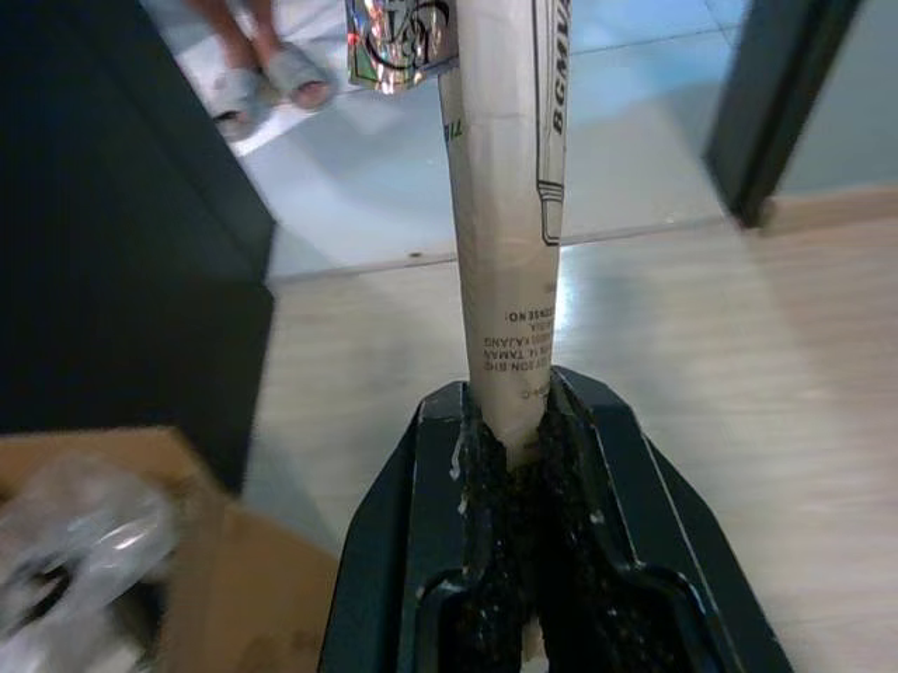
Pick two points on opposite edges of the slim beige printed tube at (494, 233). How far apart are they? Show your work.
Physical span ≈ 1.4 cm
Edge pixels: (456, 233), (560, 235)
Apparent span = sqrt((560 - 456)^2 + (235 - 233)^2) = 104 px
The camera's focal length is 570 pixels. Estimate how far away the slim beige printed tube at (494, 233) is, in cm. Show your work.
Depth = focal length * physical span / apparent span = 570 * 1.4 / 104 = 7.7 cm
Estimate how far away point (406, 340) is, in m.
0.884
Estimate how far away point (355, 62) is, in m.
0.084
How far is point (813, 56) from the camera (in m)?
0.669
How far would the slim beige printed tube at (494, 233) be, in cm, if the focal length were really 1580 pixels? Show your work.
Depth = focal length * physical span / apparent span = 1580 * 1.4 / 104 = 21.3 cm
